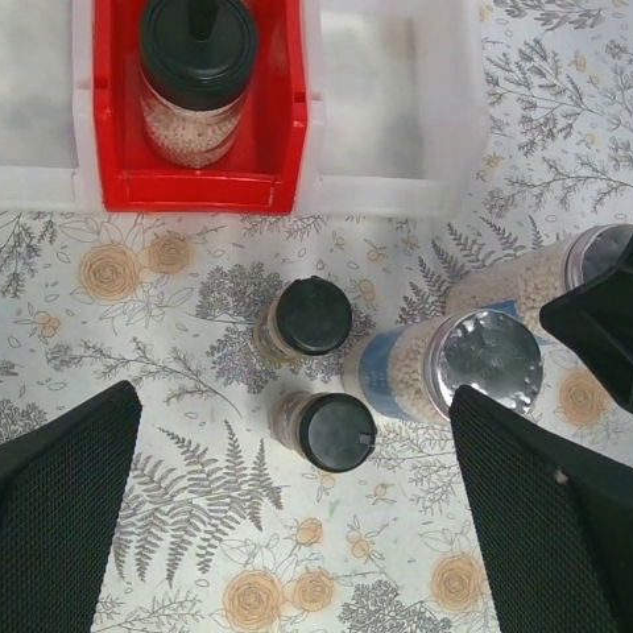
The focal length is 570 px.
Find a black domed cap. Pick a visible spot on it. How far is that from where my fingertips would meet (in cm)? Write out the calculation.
Where the fingertips would meet: pixel (296, 394), depth ≈ 14.9 cm
Black domed cap: pixel (198, 38), depth ≈ 28.9 cm
Forward = object depth - fingertip depth = 28.9 - 14.9 = 14.0 cm
Right of the fingertips ≈ -5.3 cm
Down from the fingertips ≈ -16.4 cm
Total distance = sqrt(forward^2 + right^2 + down^2) = sqrt(14.0^2 + (-5.3)^2 + (-16.4)^2) = 22.2 cm
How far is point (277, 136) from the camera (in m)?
0.361
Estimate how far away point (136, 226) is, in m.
0.386
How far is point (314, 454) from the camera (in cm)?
28.8
